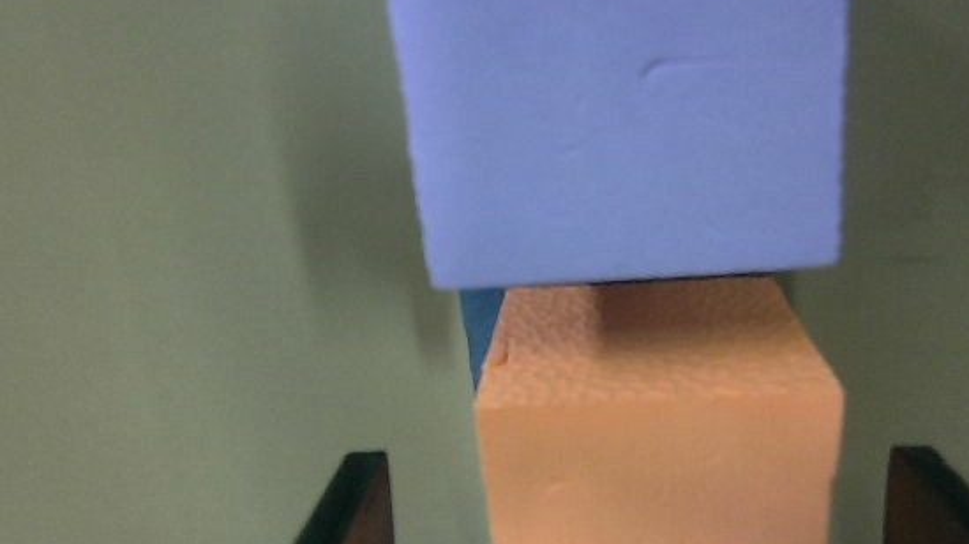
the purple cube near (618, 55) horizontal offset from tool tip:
left 0.2 inches
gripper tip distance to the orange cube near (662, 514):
1.3 inches
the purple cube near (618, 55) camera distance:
4.2 inches
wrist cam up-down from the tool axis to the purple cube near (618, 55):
up 2.9 inches
